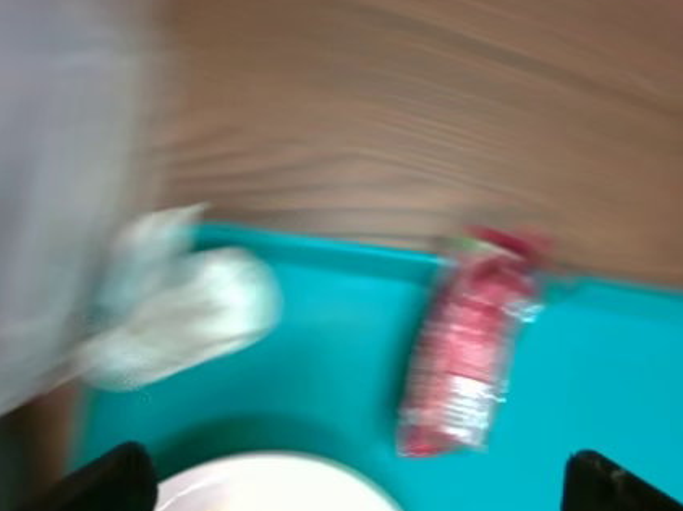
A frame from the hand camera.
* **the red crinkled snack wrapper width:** 5.4 cm
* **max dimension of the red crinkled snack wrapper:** 13.0 cm
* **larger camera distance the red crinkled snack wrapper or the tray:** the tray
